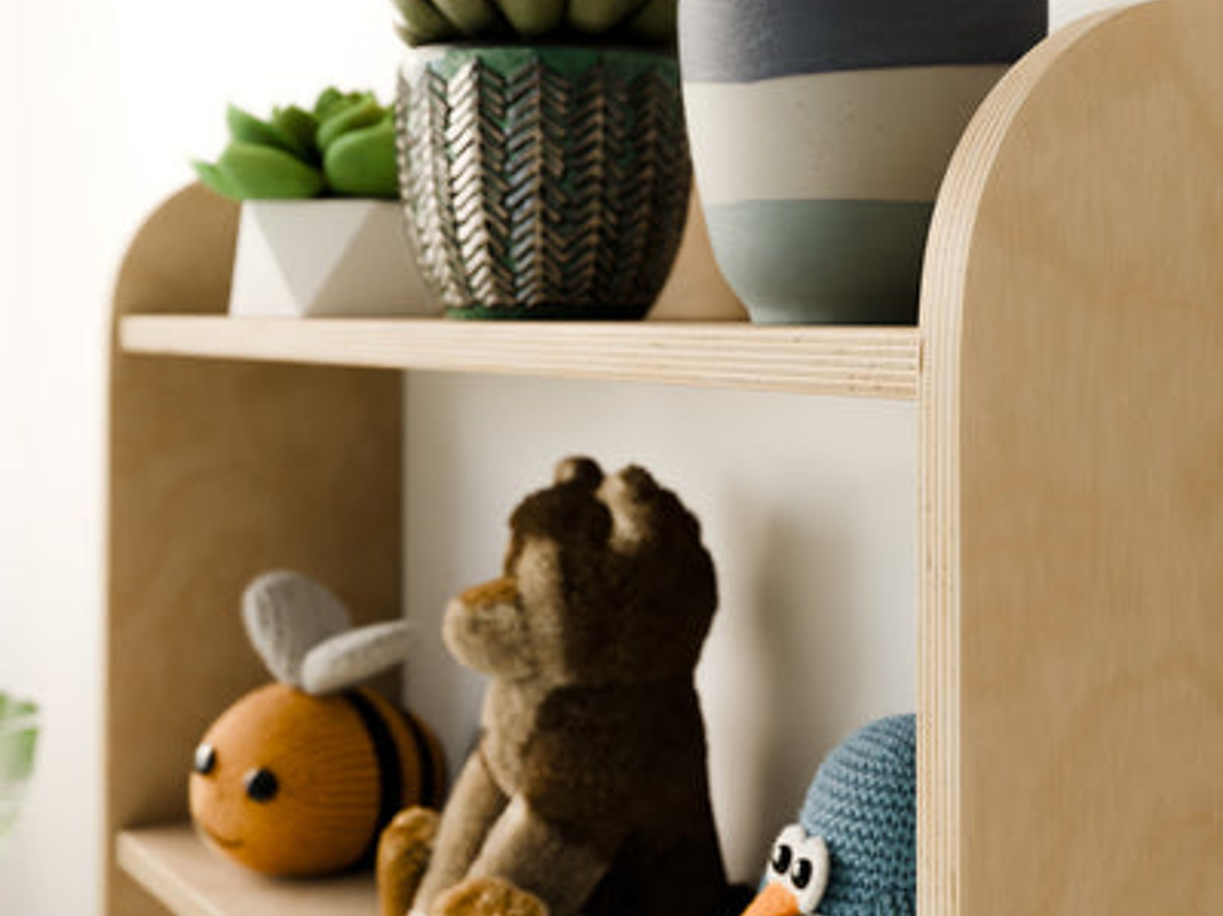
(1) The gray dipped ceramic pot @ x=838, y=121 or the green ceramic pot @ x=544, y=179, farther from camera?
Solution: the green ceramic pot
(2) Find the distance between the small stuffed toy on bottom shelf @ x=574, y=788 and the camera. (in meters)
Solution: about 1.137 meters
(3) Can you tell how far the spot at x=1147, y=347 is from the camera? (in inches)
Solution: about 33.5 inches
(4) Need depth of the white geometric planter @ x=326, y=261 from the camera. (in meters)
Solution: about 1.253 meters
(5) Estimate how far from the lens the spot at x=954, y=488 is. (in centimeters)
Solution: about 81.6 centimeters
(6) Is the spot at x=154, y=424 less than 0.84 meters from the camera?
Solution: no
